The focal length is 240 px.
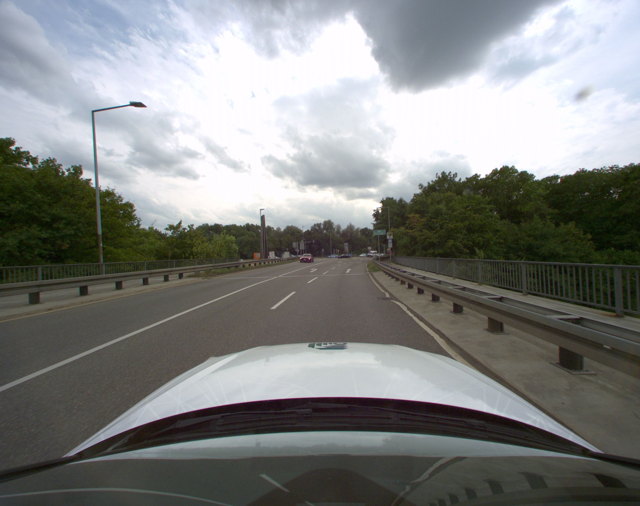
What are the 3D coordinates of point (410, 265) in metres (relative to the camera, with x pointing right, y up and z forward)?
(7.60, -1.23, 21.04)

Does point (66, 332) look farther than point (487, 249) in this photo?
No

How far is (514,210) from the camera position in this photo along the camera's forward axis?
44198mm

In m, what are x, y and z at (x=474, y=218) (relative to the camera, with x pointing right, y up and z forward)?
(17.62, 3.87, 28.05)

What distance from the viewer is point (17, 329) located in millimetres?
4812

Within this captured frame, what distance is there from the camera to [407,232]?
32.9 metres

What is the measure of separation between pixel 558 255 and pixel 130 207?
41.2 meters

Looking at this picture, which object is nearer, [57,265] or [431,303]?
[431,303]

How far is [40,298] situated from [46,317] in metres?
3.40

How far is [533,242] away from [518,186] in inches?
950

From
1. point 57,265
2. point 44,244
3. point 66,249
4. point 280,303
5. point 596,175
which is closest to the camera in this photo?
point 280,303

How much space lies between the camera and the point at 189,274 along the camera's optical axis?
14350 mm

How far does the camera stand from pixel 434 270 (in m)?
14.8

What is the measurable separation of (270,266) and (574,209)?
51.7m

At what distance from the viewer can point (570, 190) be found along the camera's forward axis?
4300cm

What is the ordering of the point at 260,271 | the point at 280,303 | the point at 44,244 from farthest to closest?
1. the point at 260,271
2. the point at 44,244
3. the point at 280,303

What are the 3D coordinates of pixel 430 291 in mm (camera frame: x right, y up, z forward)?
(2794, -1027, 6316)

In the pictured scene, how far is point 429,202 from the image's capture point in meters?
31.9

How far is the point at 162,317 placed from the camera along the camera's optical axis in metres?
5.68

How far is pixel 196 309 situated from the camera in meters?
6.43

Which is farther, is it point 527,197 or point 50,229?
point 527,197

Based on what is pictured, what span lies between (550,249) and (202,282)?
34643mm

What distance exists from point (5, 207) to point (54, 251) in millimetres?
2377
